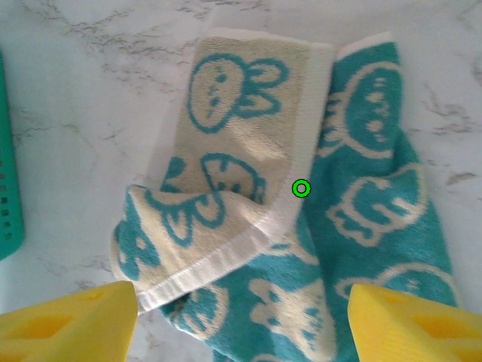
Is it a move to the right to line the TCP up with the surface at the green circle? yes
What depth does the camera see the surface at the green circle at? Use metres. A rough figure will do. 0.14 m
